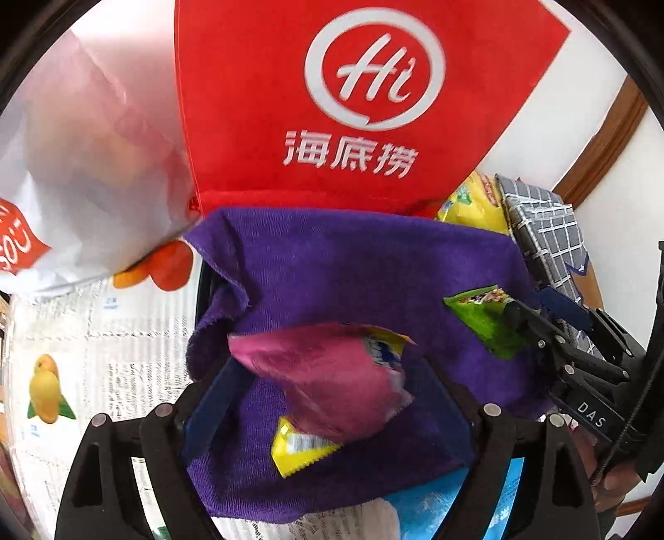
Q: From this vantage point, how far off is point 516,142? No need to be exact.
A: roughly 28 centimeters
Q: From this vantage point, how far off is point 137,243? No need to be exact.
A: roughly 16 centimeters
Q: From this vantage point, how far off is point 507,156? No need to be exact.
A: roughly 31 centimeters
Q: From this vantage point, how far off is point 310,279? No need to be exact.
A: roughly 20 centimeters
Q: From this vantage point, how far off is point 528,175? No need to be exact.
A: roughly 35 centimeters
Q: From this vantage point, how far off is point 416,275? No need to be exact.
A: roughly 23 centimeters
